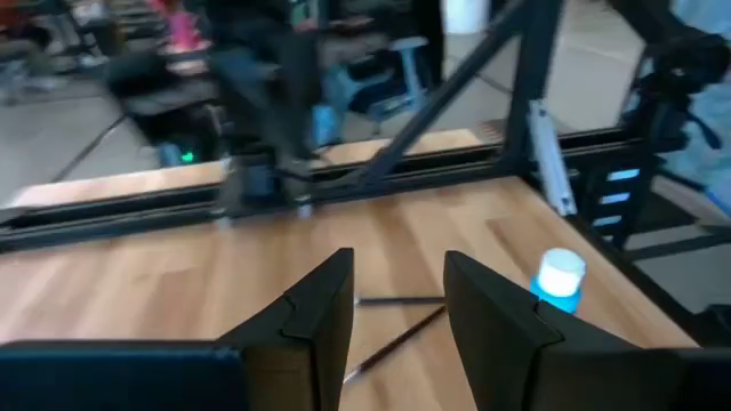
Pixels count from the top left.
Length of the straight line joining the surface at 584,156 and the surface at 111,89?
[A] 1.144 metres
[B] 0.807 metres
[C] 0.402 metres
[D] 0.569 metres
D
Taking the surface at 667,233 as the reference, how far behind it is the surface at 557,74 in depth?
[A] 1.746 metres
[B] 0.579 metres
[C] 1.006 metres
A
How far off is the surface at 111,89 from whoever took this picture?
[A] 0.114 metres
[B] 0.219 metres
B
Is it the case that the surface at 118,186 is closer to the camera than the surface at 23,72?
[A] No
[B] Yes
B
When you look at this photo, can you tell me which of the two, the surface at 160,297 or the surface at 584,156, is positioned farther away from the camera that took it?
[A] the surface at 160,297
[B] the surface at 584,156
B
